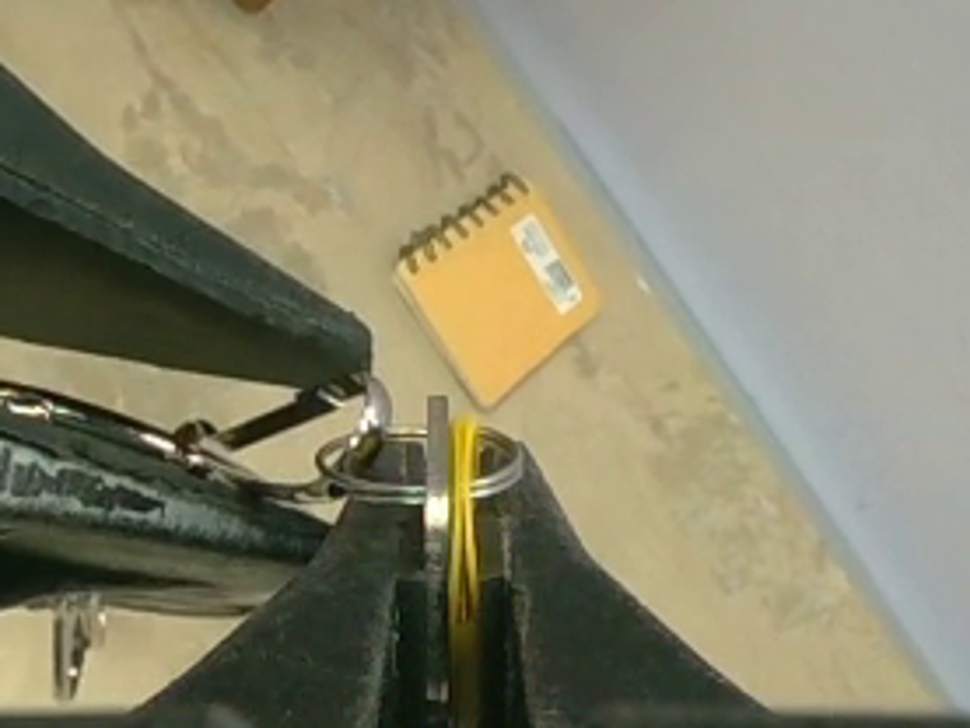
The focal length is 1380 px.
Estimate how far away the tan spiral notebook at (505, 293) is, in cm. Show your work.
Real size ≈ 8.2 cm
Edges: (452, 215), (546, 354)
Size in the image = sqrt((546 - 452)^2 + (354 - 215)^2) = 168 px
Depth = focal length * real size / size in the image = 1380 * 8.2 / 168 = 67.4 cm
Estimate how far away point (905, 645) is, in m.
0.79
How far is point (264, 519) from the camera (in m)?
0.14
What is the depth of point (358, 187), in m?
0.65
